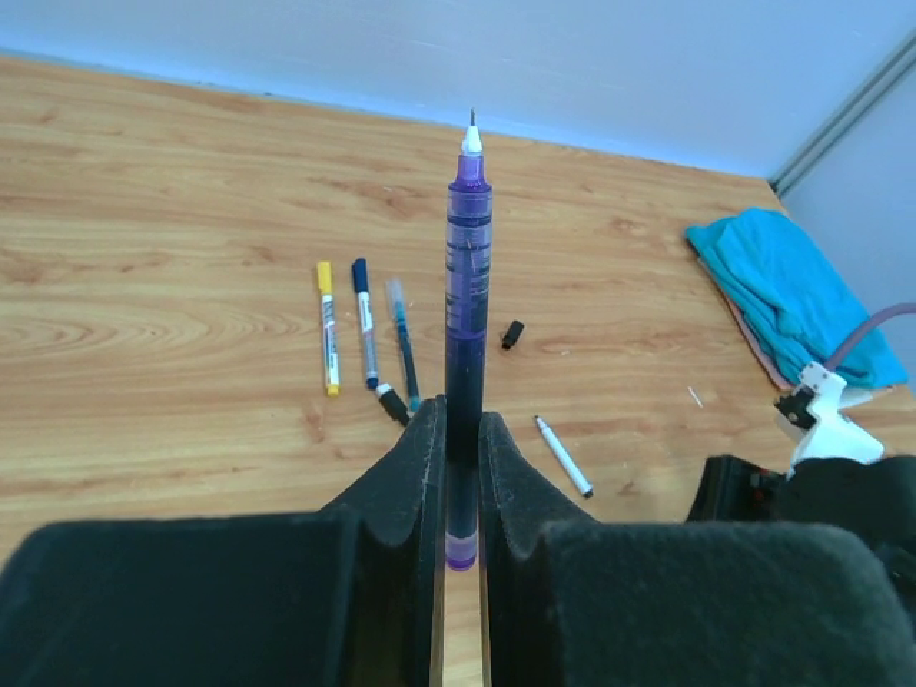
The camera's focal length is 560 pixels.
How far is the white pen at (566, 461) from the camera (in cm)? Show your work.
Physical size ≈ 8.4 cm
Edges: (535, 417), (590, 496)
Size in the image = √((590 − 535)² + (496 − 417)²) = 96 px
Depth = focal length × physical size ÷ size in the image = 560 × 8.4 ÷ 96 = 49.0 cm
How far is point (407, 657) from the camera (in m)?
0.060
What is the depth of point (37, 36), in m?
0.574
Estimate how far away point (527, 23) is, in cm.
66.5
